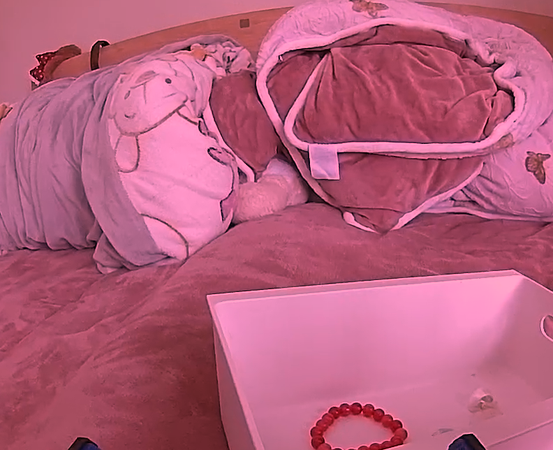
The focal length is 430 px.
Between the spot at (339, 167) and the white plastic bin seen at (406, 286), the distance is 45.5 cm.
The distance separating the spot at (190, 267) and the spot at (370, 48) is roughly 52.3 cm.
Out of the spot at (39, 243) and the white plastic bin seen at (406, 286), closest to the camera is the white plastic bin seen at (406, 286).
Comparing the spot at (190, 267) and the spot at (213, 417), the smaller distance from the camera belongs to the spot at (213, 417).
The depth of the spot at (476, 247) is 64.7 cm.
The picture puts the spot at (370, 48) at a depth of 74.7 cm.
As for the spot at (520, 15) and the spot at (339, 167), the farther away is the spot at (520, 15).
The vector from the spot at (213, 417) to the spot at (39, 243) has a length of 76.7 cm.
